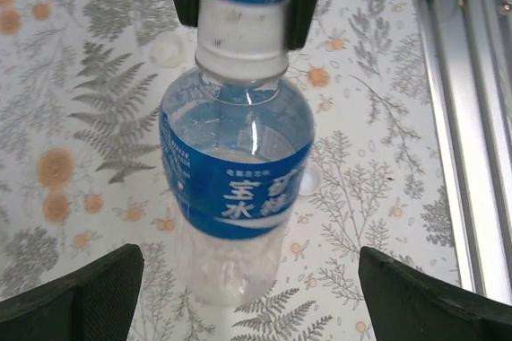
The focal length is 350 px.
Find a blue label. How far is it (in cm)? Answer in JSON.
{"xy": [229, 199], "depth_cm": 12.9}
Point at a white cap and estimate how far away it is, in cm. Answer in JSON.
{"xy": [240, 35], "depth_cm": 10.1}
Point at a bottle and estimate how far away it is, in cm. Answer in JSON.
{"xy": [238, 126], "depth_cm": 11.9}
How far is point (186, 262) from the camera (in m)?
0.330
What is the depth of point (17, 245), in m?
0.349
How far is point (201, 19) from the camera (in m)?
0.104
